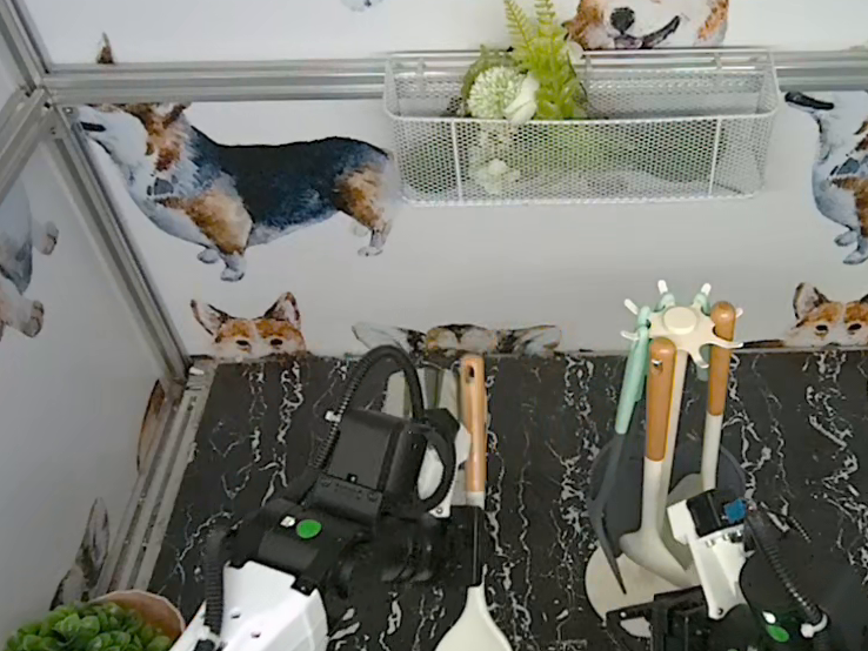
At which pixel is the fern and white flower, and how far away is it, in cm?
(536, 78), 83.1 cm
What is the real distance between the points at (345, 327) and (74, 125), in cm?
40.1
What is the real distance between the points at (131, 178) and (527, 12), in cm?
54.7
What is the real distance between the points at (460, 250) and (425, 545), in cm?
56.8
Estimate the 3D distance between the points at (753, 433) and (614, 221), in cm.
32.9
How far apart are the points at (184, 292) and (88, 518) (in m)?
0.32
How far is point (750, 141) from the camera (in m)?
0.99
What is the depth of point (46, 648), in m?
0.77
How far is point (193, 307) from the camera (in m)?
1.20
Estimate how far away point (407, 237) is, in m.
1.13
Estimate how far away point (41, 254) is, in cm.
95.4
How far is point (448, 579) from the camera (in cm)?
70.6
